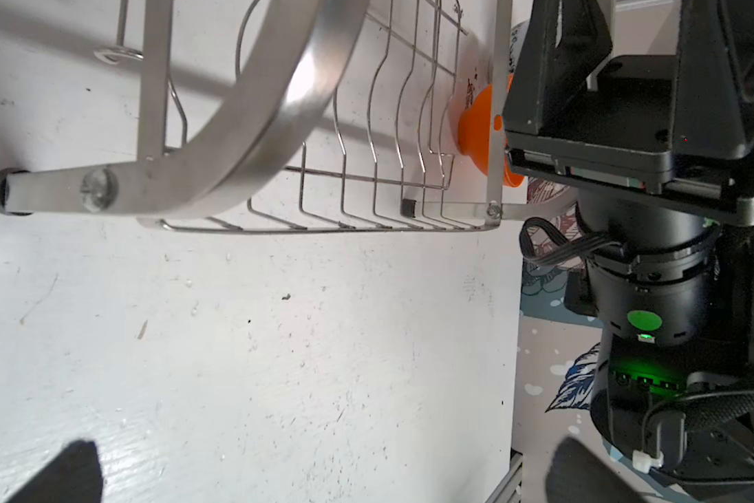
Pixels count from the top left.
Along its own axes, the gripper should go toward the rack at column 335, row 20 by 0cm right and 8cm up.
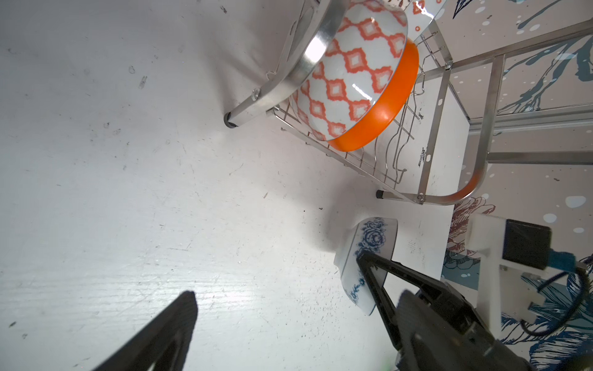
Along its own axes, the gripper should go toward the dish rack at column 316, row 48 by 1cm right and 10cm up.
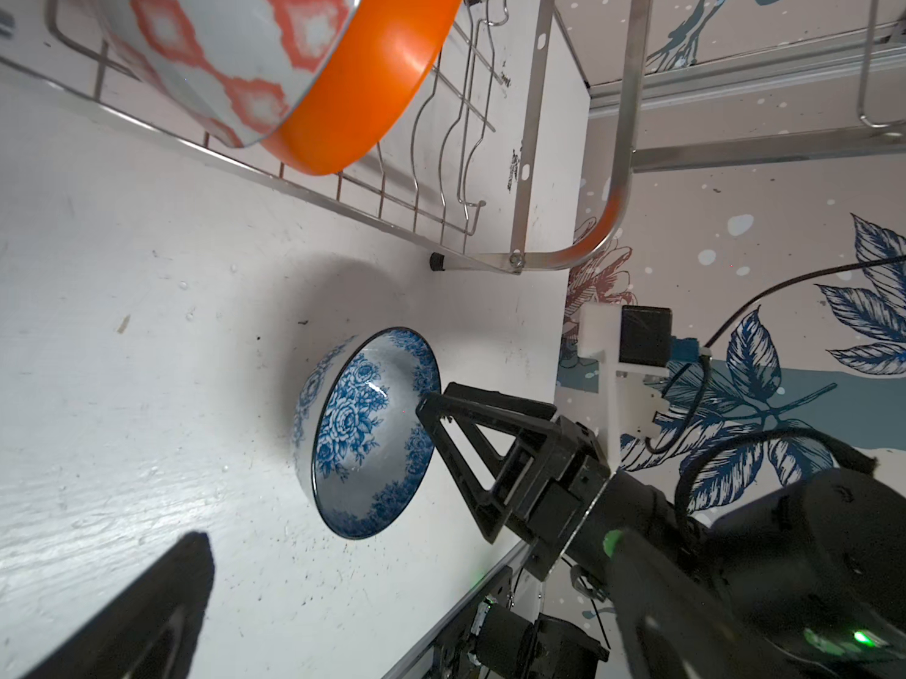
Along its own axes, the gripper should go toward the plain orange bowl at column 375, row 71 by 1cm left and 9cm up.
